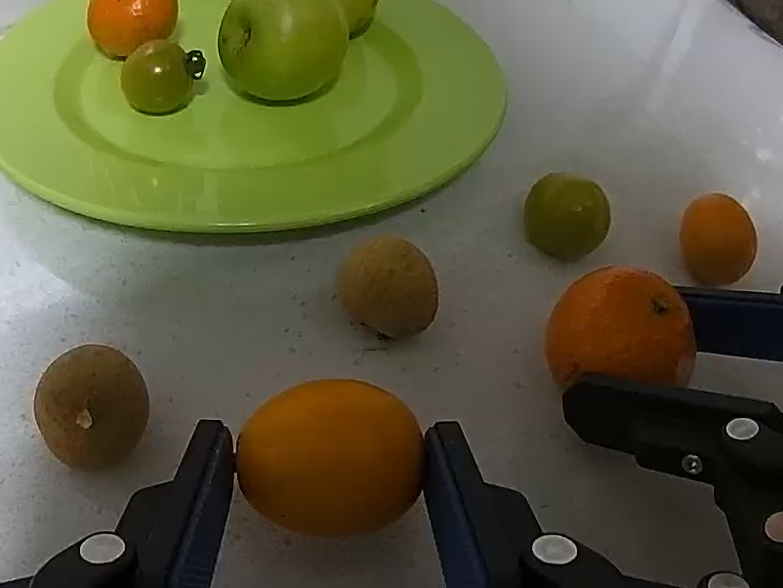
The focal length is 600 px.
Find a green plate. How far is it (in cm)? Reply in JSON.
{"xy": [236, 178], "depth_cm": 18.8}
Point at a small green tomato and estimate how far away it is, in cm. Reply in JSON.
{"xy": [159, 75], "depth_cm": 20.4}
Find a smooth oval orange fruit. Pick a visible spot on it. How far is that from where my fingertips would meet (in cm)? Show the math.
Where the fingertips would meet: pixel (324, 439), depth ≈ 13.1 cm
Smooth oval orange fruit: pixel (328, 456), depth ≈ 10.5 cm
Ahead = object depth - fingertip depth = 10.5 - 13.1 = -2.6 cm
Right of the fingertips ≈ 0.1 cm
Down from the fingertips ≈ -0.4 cm
Straight-line distance = sqrt(ahead^2 + right^2 + down^2) = sqrt((-2.6)^2 + 0.1^2 + (-0.4)^2) = 2.6 cm
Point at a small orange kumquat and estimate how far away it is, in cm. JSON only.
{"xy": [717, 240], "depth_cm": 17.8}
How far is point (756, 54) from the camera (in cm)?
38.5
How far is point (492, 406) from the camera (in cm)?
15.4
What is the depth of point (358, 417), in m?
0.109
